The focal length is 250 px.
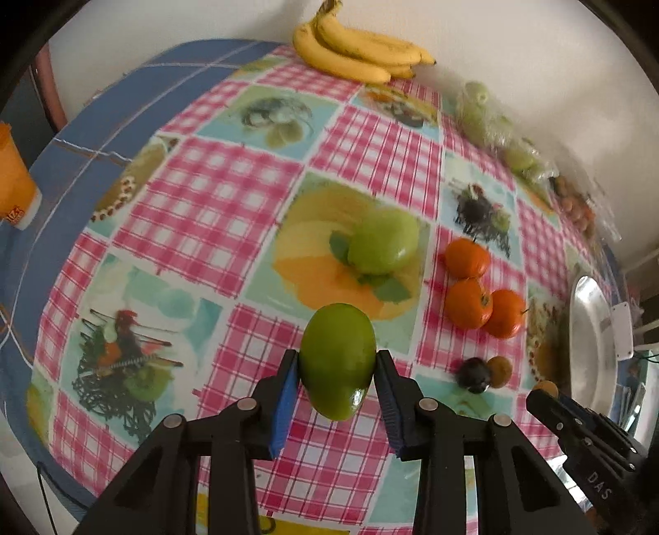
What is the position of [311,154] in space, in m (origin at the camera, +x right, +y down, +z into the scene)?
(-0.019, -0.117, 0.196)

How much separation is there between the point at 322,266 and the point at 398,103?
26.8 centimetres

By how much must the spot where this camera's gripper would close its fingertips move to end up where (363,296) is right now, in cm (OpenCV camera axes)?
(1.9, -3.0, 3.5)

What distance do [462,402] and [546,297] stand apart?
175mm

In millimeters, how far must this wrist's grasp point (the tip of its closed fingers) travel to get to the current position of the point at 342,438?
55

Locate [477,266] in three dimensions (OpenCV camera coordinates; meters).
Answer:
(0.105, -0.017, 0.163)

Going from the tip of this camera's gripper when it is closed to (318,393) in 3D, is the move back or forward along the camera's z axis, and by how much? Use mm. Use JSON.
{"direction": "back", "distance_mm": 28}

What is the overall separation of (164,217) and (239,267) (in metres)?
0.08

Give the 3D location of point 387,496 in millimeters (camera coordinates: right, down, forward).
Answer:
(35, 137, 124)

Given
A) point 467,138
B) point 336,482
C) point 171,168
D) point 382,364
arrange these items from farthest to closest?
point 467,138 → point 171,168 → point 336,482 → point 382,364

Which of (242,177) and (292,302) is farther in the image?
(242,177)

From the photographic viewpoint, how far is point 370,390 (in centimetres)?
14.7

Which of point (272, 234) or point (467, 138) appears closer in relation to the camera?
point (272, 234)

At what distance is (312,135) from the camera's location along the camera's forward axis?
0.20 meters

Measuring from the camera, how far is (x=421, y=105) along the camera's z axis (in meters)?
0.28

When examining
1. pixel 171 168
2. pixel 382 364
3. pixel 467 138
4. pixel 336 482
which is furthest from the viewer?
pixel 467 138

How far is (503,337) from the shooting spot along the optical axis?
0.16 metres

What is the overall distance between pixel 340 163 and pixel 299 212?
6.6cm

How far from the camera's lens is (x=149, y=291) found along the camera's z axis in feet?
0.44

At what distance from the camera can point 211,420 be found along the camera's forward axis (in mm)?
65

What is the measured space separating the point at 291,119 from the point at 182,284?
187 mm

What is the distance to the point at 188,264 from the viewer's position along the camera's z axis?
0.15m

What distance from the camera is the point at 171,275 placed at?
141 millimetres

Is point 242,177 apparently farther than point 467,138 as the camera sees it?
No

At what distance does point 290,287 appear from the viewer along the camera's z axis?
0.514ft

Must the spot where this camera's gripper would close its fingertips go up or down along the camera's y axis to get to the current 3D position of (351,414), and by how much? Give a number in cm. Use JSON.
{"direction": "down", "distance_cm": 2.4}

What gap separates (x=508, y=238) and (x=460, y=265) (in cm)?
11.9
